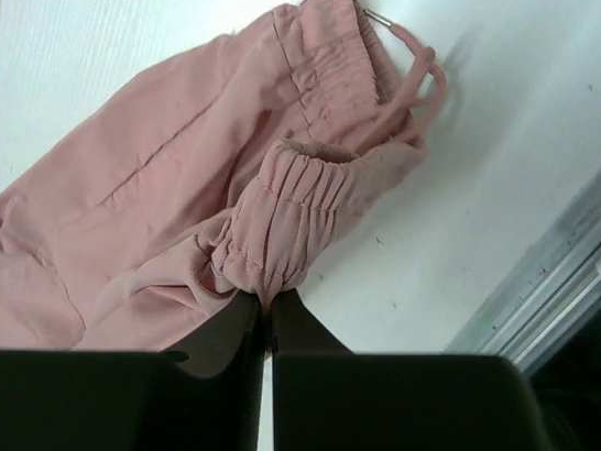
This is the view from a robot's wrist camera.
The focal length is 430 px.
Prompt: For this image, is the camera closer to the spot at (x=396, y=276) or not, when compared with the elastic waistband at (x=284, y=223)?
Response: No

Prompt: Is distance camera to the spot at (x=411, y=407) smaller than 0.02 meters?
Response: No

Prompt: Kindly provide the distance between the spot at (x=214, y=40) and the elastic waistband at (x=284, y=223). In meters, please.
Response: 0.189 meters

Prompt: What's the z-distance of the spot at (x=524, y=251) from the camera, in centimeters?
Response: 27.7 centimeters

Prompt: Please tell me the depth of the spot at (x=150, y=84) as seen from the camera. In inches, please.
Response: 11.2 inches

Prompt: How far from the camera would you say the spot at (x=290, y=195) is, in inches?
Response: 4.9 inches

